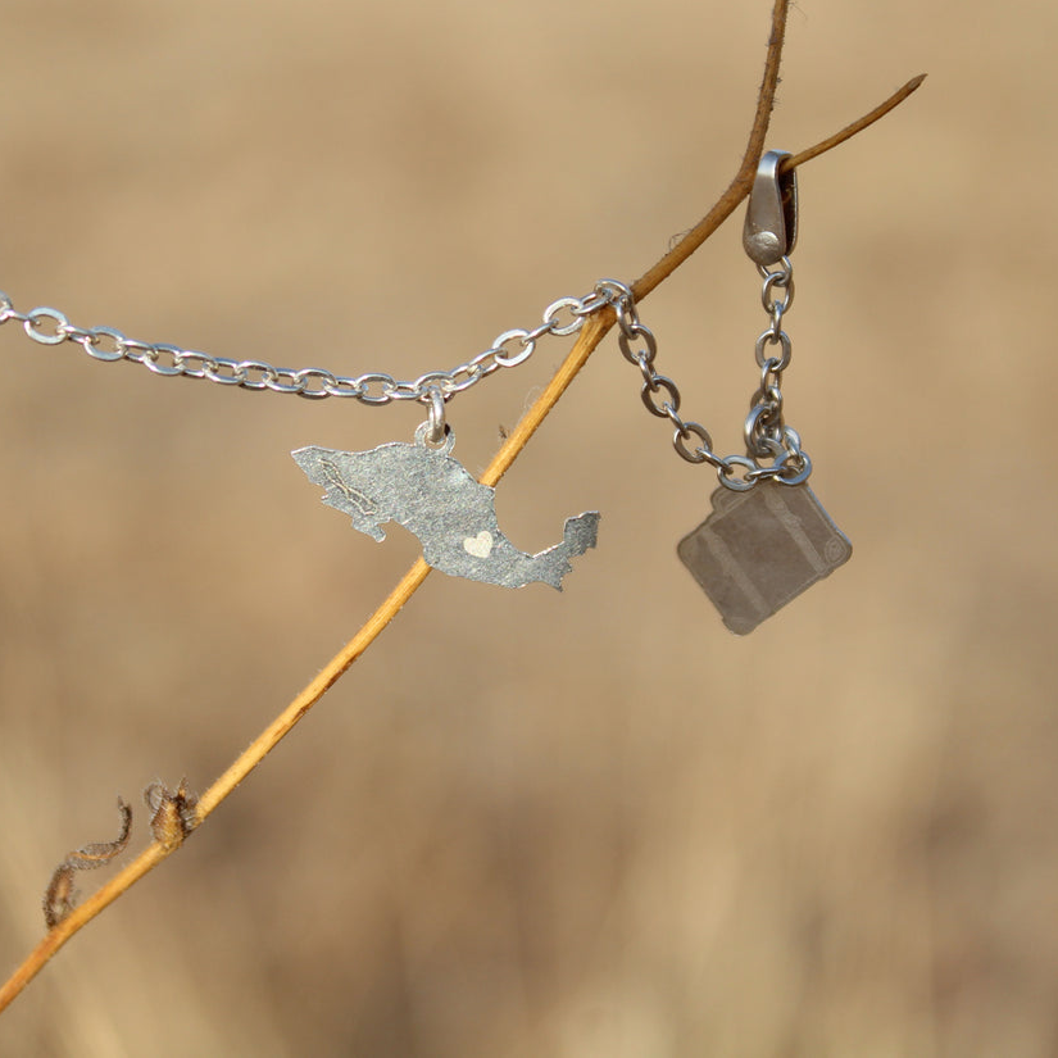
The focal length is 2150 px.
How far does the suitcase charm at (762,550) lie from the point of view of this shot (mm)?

160 mm.

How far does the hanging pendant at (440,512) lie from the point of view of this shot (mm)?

148 mm.

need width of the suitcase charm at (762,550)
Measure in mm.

11 mm.

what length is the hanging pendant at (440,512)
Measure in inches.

0.8 in.

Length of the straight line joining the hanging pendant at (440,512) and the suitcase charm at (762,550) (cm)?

2.7 cm.

